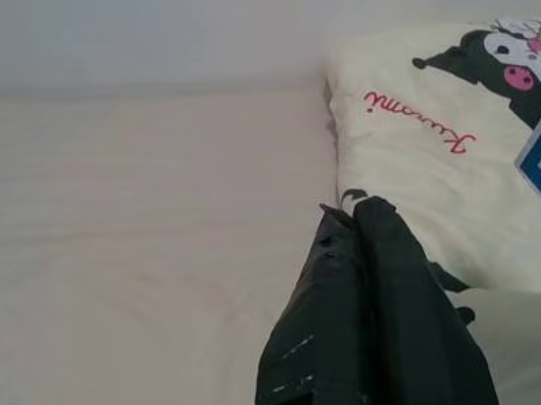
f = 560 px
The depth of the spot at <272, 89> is 34.4 in.
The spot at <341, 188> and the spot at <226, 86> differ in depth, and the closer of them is the spot at <341, 188>.
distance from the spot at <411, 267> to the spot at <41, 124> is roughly 33.3 in
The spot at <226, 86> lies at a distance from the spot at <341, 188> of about 13.2 in.
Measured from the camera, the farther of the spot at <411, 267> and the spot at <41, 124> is the spot at <41, 124>.
